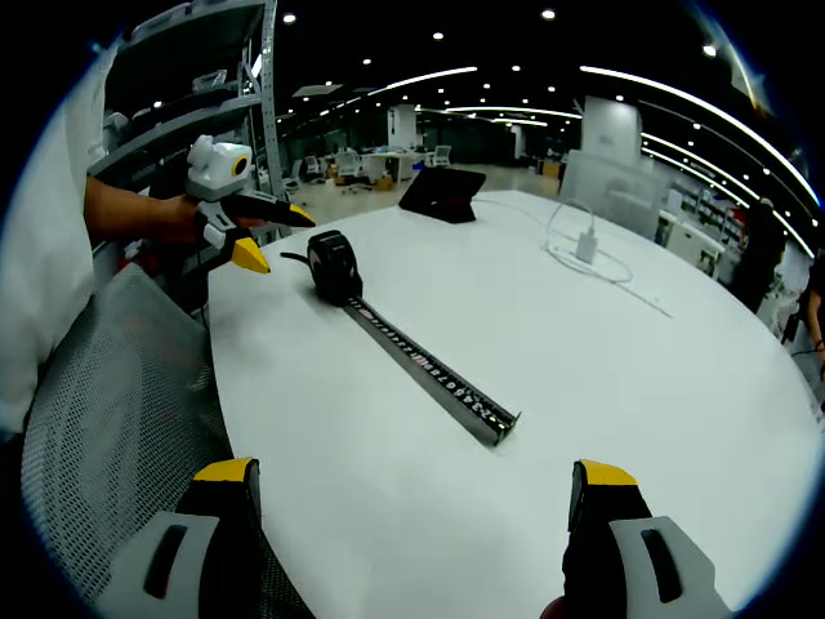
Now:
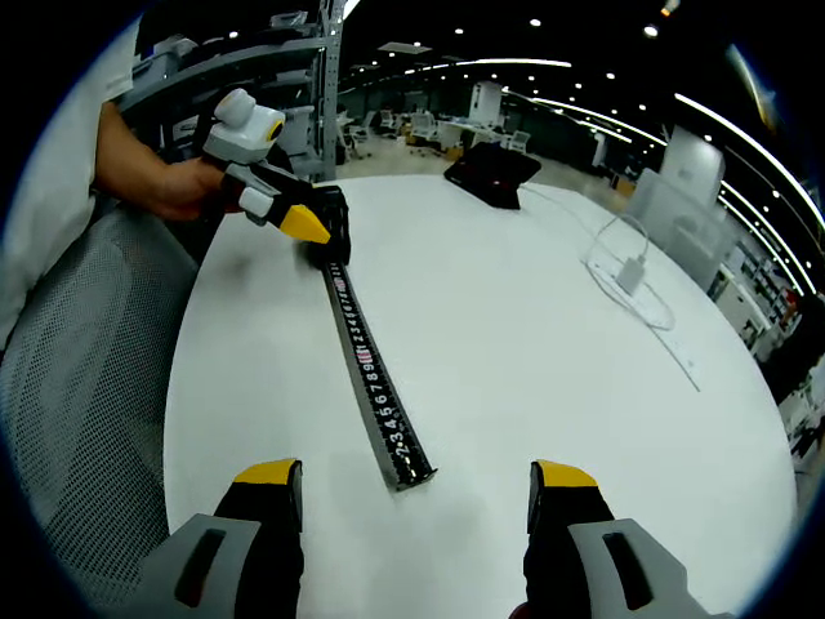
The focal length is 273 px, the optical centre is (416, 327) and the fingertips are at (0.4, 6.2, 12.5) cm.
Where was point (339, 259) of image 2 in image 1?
[355, 294]
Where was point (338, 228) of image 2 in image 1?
[350, 268]
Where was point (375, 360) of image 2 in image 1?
[431, 360]
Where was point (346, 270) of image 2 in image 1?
[364, 301]
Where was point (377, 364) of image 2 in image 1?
[434, 362]
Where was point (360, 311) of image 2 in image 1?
[395, 329]
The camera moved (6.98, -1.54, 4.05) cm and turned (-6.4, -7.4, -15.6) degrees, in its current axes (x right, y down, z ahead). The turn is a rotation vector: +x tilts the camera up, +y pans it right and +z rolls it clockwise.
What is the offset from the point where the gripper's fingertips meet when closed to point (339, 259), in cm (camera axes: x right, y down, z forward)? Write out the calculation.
Same point in image 1: (355, 294)
Lens distortion: small
Corrected for the turn = (355, 294) rotated by (6.4, 7.4, 15.6) degrees = (405, 253)
Disparity in x = 405 - 339 = 66 px
Pixels from centre = 405 - 416 = -11 px
Depth = (focal length * move right - pixels from centre * move ahead) / disparity = (273 * 6.98 - (-11) * 4.05) / 66 = (1905.54 - (-44.55)) / 66 = 1950.09 / 66 = 29.5 cm
Right of the camera ~ -8.8 cm
Down from the camera ~ -7.7 cm
Offset = (right, down, depth) - fingertips = (-8.8, -7.7, 29.5) - (0.4, 6.2, 12.5) = (-9.2, -13.9, 17.0) cm
Between the fingers? no
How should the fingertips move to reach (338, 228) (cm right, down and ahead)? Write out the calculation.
Same point in image 1: (350, 268)
Lens distortion: small
Corrected for the turn = (350, 268) rotated by (6.4, 7.4, 15.6) degrees = (407, 226)
Disparity in x = 407 - 338 = 69 px
Pixels from centre = 407 - 416 = -9 px
Depth = (focal length * move right - pixels from centre * move ahead) / disparity = (273 * 6.98 - (-9) * 4.05) / 69 = (1905.54 - (-36.45)) / 69 = 1941.99 / 69 = 28.1 cm
Right of the camera ~ -8.7 cm
Down from the camera ~ -11.0 cm
Offset = (right, down, depth) - fingertips = (-8.7, -11.0, 28.1) - (0.4, 6.2, 12.5) = (-9.1, -17.2, 15.6) cm
Between the fingers? no
